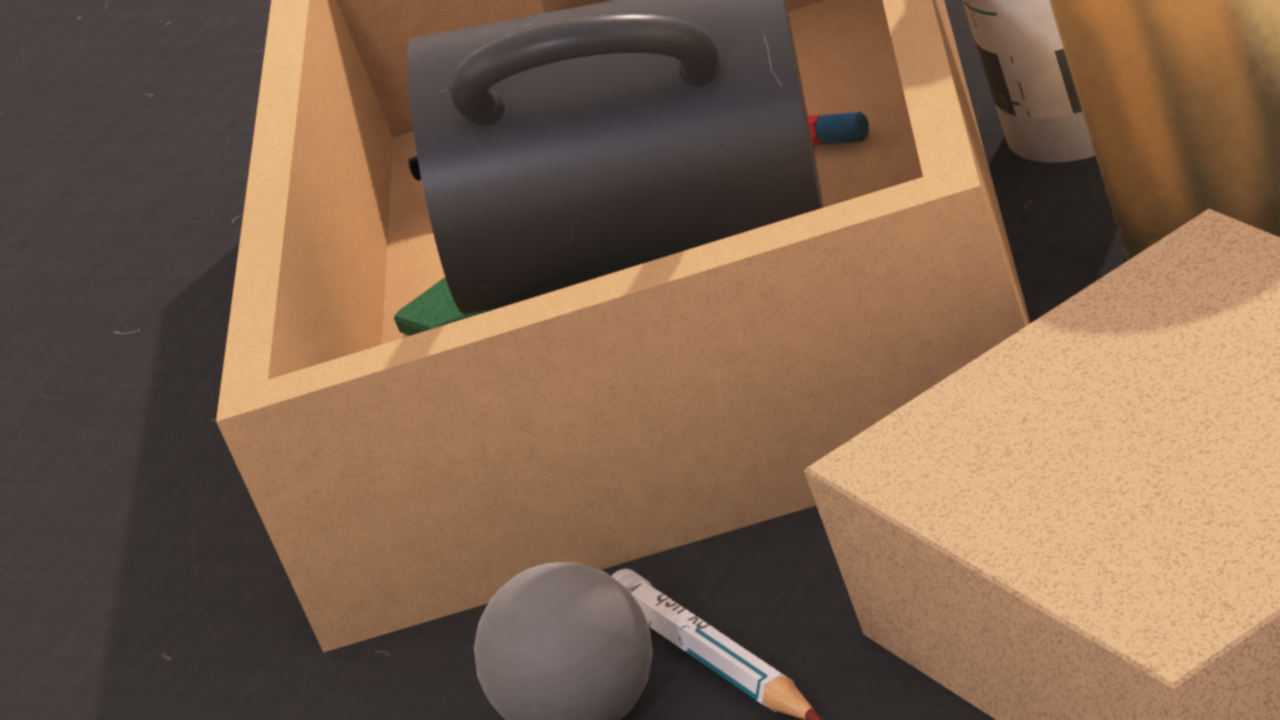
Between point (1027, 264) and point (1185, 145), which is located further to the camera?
point (1027, 264)

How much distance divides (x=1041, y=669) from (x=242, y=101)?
0.549m

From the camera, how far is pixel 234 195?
117.9 cm

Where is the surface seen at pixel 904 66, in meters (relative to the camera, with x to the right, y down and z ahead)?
(0.070, -0.077, 0.929)

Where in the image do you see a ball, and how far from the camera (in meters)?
(563, 646), 0.828 meters

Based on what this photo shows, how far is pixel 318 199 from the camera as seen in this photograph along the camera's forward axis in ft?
3.359

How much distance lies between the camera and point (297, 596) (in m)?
0.915

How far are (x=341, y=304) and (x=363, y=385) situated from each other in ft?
0.428

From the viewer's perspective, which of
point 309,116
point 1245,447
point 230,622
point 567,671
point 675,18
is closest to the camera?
point 1245,447

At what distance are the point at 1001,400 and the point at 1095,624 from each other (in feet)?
0.317

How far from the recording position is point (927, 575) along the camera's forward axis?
795 mm

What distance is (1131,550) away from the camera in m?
0.757

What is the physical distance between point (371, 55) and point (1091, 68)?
1.063ft

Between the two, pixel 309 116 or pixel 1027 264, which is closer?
pixel 1027 264

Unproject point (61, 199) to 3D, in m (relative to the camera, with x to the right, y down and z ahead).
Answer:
(-0.200, -0.056, 1.222)

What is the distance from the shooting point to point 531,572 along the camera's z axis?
84.3 centimetres

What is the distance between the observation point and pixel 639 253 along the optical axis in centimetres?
92.9

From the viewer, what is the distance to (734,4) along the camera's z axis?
0.924 metres
